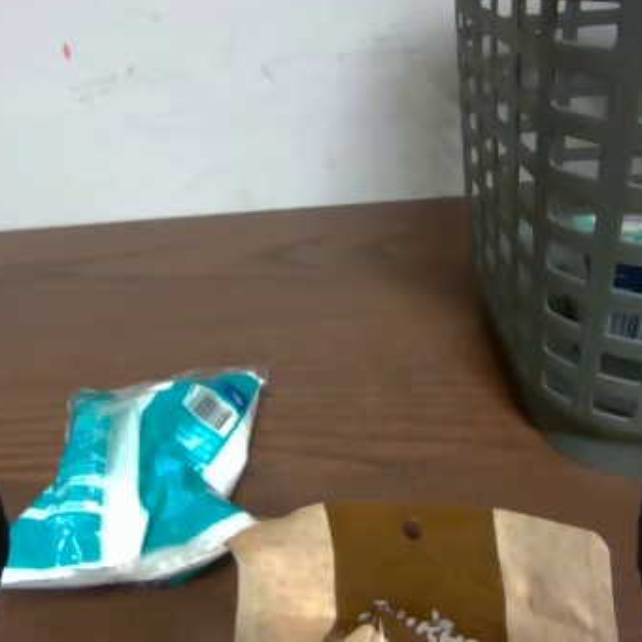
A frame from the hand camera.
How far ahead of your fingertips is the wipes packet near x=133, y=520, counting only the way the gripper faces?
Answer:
about 12.1 centimeters
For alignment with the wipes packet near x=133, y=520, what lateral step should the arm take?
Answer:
6.8 centimeters to the left
